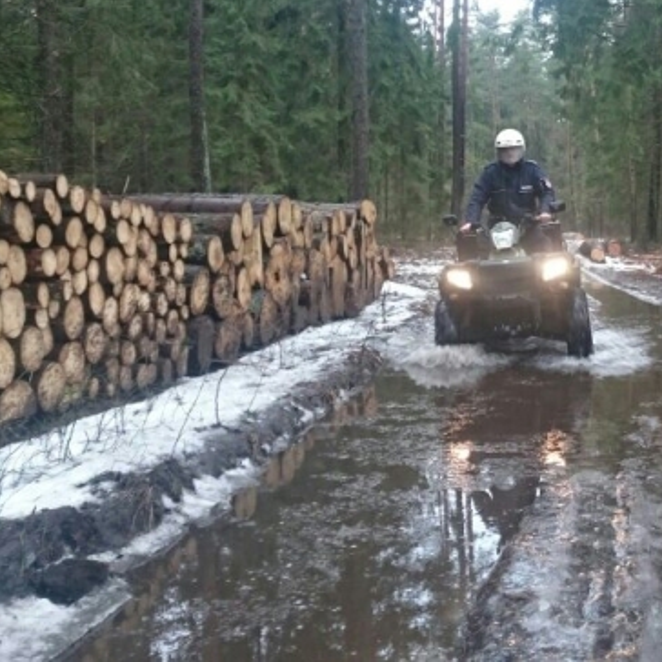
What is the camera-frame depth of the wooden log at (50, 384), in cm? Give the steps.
Opposite edges: (56, 361), (45, 412)
True size across the view: about 37.2 cm
Size in the image = sqrt((56 - 45)^2 + (412 - 361)^2) = 52 px
Focal length: about 900 px
Distance = focal length * true size / size in the image = 900 * 37.2 / 52 = 643.8 cm
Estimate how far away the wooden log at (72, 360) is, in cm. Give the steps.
Opposite edges: (72, 341), (72, 383)
True size across the view: about 31.3 cm
Size in the image = 383 - 341 = 42 px
Distance = focal length * true size / size in the image = 900 * 31.3 / 42 = 670.7 cm
